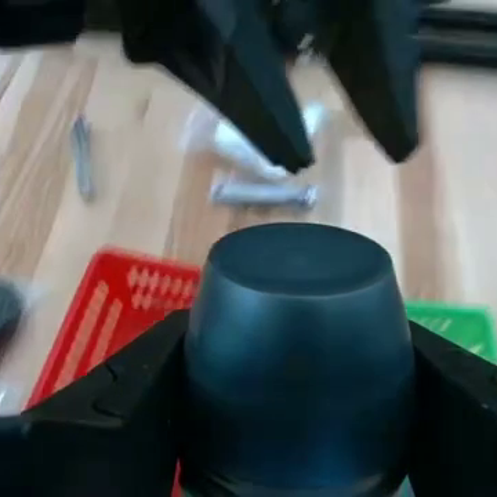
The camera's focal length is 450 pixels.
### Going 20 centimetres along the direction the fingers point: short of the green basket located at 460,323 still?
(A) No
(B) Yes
A

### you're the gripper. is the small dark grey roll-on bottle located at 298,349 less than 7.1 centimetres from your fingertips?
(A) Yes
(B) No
A

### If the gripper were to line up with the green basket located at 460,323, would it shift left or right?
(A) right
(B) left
A

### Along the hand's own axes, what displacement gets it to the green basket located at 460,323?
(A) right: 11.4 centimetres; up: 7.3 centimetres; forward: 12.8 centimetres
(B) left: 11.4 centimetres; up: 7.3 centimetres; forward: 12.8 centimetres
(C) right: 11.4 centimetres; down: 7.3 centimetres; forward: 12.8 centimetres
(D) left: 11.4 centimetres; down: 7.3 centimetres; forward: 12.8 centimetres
C

